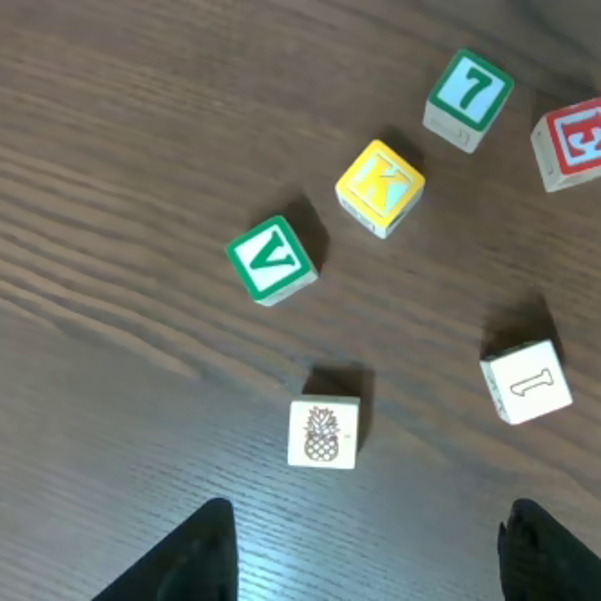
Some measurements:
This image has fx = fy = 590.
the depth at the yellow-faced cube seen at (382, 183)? Roughly 265 mm from the viewpoint.
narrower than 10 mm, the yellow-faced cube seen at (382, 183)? no
